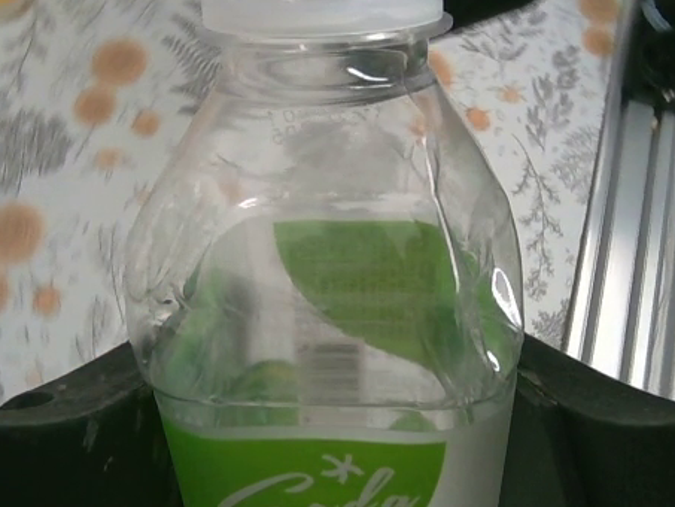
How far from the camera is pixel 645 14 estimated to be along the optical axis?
49.1cm

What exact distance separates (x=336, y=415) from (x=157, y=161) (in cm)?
36.8

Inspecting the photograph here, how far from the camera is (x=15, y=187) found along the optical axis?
0.392 m

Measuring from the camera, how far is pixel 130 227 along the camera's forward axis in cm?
39.3

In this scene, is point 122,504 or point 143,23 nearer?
point 122,504

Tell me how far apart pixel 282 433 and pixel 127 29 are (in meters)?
0.439

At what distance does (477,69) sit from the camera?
1.533 feet

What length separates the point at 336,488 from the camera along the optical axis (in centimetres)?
7.7

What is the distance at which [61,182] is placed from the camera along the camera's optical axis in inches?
15.62

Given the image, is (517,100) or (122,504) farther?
(517,100)

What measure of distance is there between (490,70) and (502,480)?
43.5 cm

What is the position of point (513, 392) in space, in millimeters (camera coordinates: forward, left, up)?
(82, -24, -19)

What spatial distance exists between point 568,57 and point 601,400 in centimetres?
47.4

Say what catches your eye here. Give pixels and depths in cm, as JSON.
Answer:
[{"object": "rail", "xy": [641, 233], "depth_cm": 44.4}]

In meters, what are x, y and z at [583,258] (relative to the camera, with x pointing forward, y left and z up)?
(0.432, -0.182, -0.004)

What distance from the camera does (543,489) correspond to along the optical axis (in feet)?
0.243

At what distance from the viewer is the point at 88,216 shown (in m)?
0.393

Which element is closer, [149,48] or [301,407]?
[301,407]
